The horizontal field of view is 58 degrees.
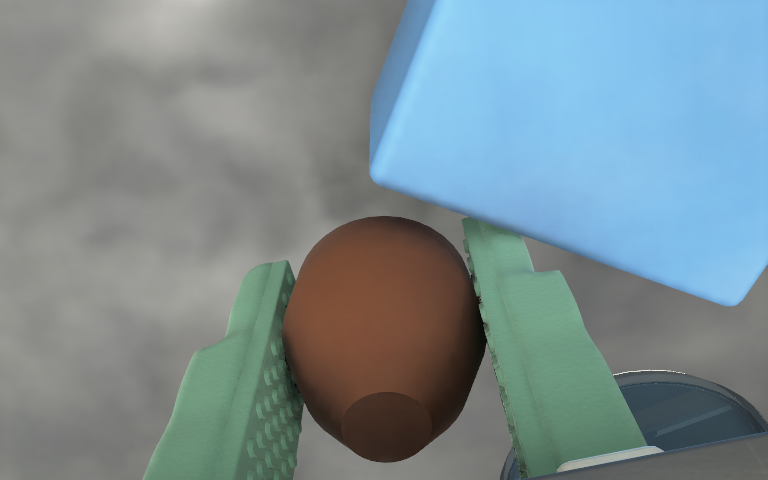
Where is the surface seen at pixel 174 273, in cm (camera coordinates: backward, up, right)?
(-19.6, -0.9, -5.9)

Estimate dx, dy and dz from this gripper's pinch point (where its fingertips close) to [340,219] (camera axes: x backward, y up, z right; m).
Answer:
(-0.037, 0.014, -0.012)

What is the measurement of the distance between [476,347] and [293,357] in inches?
1.25

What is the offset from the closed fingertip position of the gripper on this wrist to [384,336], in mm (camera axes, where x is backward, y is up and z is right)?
(44, -7, 0)

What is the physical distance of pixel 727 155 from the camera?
124mm

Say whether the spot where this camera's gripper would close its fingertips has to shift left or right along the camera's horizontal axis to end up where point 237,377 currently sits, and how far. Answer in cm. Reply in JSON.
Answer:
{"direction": "left", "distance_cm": 2.4}

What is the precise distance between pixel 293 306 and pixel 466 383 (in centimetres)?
3.3

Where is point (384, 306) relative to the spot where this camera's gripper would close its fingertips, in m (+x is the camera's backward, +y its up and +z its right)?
(0.041, -0.002, 0.000)

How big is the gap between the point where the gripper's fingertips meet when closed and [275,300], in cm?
2.8

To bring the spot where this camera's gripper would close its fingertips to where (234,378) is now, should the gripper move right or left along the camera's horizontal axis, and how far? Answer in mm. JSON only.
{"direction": "left", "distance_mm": 24}

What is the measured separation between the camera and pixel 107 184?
18.4 centimetres

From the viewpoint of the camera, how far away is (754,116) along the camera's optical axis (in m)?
0.121

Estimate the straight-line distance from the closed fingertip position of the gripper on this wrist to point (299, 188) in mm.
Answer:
45

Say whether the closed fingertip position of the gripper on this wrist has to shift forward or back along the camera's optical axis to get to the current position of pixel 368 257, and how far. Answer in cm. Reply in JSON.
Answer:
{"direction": "back", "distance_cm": 3.3}

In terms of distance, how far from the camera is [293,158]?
0.595 ft

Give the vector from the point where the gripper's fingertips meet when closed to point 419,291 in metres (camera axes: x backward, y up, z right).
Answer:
(0.038, 0.000, 0.006)

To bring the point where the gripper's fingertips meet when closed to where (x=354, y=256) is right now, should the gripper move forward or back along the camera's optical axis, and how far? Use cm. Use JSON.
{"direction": "back", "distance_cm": 3.2}

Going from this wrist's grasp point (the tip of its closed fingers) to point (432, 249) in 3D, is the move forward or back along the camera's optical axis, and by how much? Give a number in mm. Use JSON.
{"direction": "back", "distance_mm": 27}

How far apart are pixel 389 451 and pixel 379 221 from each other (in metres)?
0.044

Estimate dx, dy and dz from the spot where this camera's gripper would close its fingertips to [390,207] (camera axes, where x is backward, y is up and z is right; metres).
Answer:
(-0.035, 0.017, 0.002)
